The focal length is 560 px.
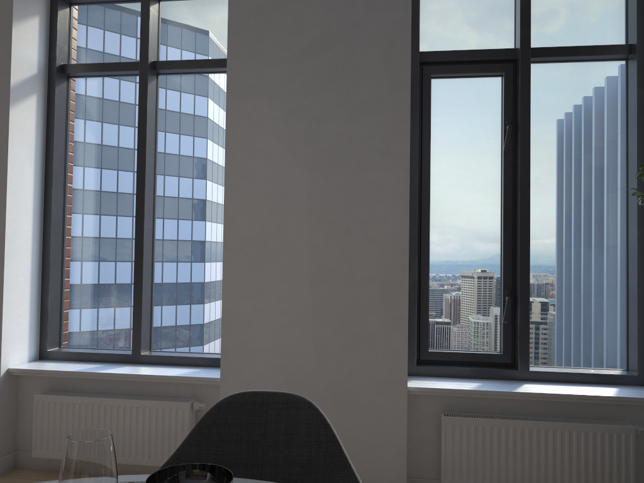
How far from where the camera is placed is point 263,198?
3011mm

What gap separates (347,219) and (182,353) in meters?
1.42

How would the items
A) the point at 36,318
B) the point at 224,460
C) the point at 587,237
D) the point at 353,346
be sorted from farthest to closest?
the point at 36,318
the point at 587,237
the point at 353,346
the point at 224,460

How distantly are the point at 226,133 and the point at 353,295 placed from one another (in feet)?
3.67

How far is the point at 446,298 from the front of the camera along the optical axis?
332cm

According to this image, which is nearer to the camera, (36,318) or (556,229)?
(556,229)

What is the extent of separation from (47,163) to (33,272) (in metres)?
0.69

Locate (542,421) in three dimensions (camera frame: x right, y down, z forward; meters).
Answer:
(1.12, 0.91, 2.84)

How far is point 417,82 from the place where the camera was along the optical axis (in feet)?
10.7

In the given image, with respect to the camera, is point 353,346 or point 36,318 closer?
point 353,346

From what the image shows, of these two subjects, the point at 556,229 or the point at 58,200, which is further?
the point at 58,200

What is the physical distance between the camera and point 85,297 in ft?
11.9

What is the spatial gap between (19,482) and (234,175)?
2082mm

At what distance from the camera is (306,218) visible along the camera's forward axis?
117 inches

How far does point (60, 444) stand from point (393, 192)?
2.35 metres

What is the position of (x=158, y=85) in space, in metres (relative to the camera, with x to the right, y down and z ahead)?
(-1.06, -1.01, 3.61)

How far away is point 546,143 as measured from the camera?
3.27 meters

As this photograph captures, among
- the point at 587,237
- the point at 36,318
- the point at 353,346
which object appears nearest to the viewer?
the point at 353,346

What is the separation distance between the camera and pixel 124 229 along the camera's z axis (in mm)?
3610

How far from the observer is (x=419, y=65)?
10.7 feet

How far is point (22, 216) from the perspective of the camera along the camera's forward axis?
3357mm

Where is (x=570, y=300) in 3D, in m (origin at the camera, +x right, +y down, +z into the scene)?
(1.43, 0.34, 3.22)

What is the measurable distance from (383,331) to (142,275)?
156cm
